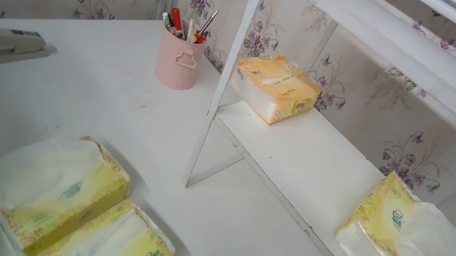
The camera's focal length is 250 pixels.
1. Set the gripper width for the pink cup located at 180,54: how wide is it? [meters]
0.089 m.
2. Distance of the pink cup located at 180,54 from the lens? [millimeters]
516 mm.
